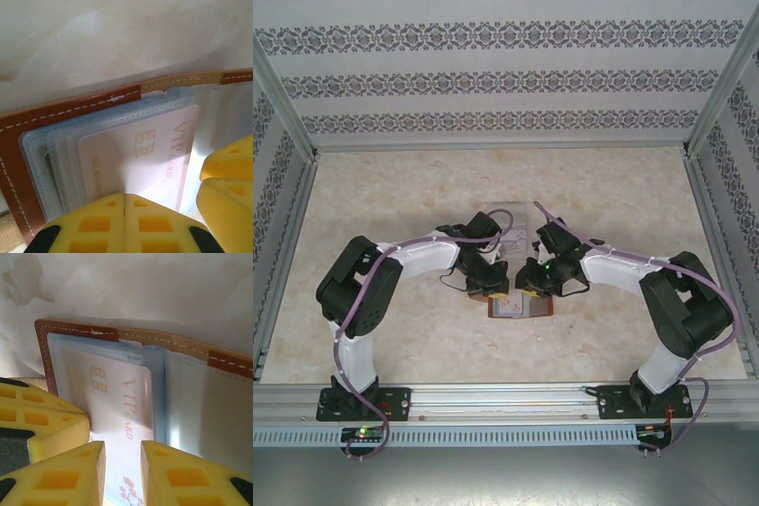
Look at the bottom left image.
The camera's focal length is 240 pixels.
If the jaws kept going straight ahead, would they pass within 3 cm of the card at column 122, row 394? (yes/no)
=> yes
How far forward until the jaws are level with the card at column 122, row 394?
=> Something like 18 mm.
